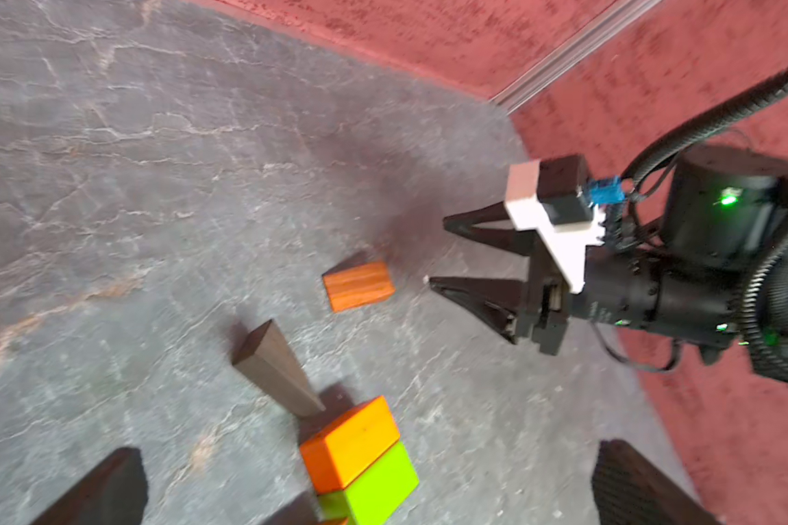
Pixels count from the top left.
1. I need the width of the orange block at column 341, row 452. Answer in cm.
Roughly 3.5 centimetres.
